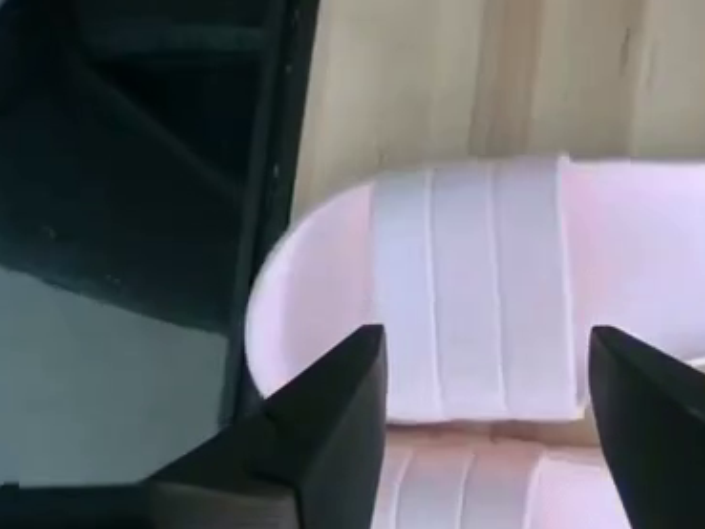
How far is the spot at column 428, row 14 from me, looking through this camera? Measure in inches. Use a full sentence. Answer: The z-distance from the camera to the spot at column 428, row 14 is 10.3 inches.
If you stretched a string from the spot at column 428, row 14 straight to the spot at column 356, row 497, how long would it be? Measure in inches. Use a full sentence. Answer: A straight line from the spot at column 428, row 14 to the spot at column 356, row 497 would be 9.0 inches long.
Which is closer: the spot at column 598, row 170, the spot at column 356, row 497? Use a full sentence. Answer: In the depth comparison of the spot at column 598, row 170 and the spot at column 356, row 497, the closer one is the spot at column 356, row 497.
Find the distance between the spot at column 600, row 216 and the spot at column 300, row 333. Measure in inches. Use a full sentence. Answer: The Euclidean distance from the spot at column 600, row 216 to the spot at column 300, row 333 measures 5.4 inches.
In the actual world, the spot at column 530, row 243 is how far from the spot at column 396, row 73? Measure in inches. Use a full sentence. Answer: The spot at column 396, row 73 lies at a distance from the spot at column 530, row 243 of about 4.1 inches.
